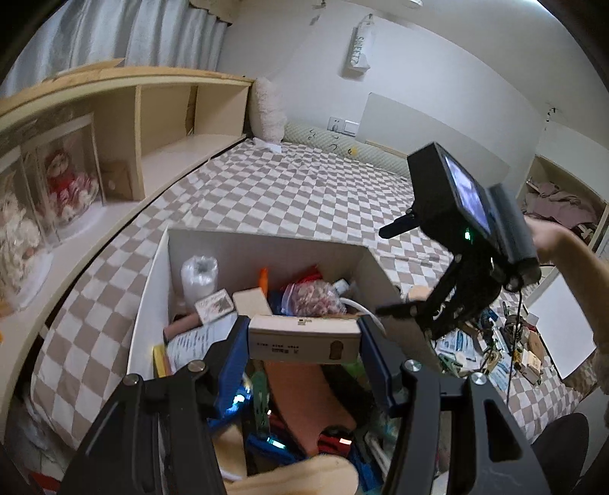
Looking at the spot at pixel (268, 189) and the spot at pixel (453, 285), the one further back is the spot at pixel (268, 189).
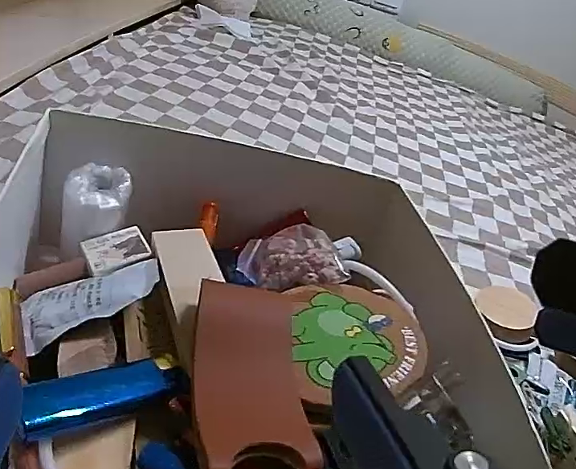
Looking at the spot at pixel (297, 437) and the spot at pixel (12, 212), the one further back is the spot at pixel (12, 212).
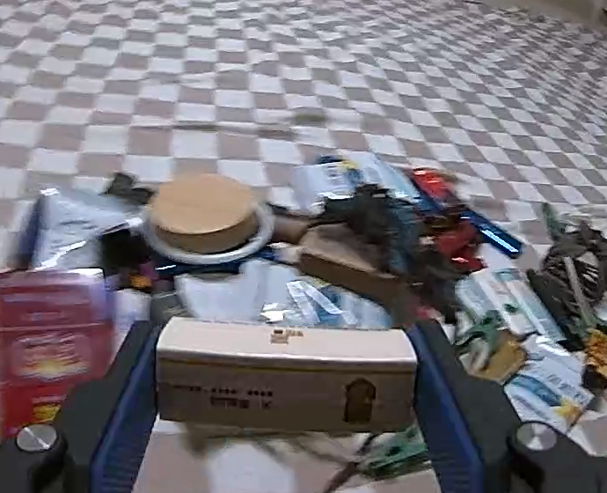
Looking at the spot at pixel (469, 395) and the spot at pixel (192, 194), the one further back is the spot at pixel (192, 194).
